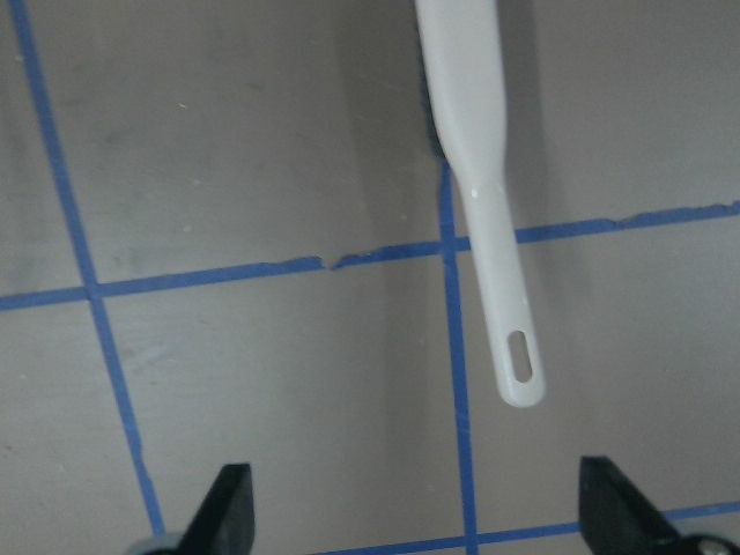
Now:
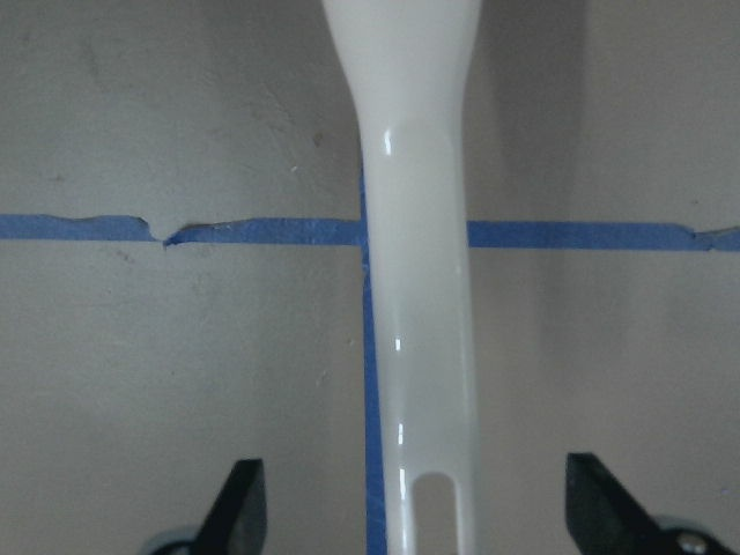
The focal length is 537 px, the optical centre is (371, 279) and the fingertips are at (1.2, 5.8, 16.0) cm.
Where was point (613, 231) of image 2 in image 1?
[573, 226]
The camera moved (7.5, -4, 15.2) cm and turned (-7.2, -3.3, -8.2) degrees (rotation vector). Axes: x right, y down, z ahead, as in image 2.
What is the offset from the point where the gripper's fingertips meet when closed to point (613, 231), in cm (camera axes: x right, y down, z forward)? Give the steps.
Match in image 1: (573, 226)
Lens distortion: small
Without the rotation = (573, 226) rotated by (7.2, 3.3, 8.2) degrees = (624, 188)
Parallax in y = 188 − 231 = -43 px
Pixels from centre = 188 − 279 = -91 px
Depth = (focal length × move down − pixels from centre × move ahead) / parallax = (537 × (-4) − (-91) × 15.2) / (-43) = (-2148 − (-1383.2)) / (-43) = -764.8 / (-43) = 17.8 cm
Right of the camera = (x − centre x) × depth / focal length = (613 − 371) × 17.8 / 537 = 8.0 cm
Down from the camera = (y − centre y) × depth / focal length = (231 − 279) × 17.8 / 537 = -1.6 cm
From the fingertips = (right, down, depth) − fingertips = (8.0, -1.6, 17.8) − (1.2, 5.8, 16.0) = (6.8, -7.4, 1.8) cm
Between the fingers? no
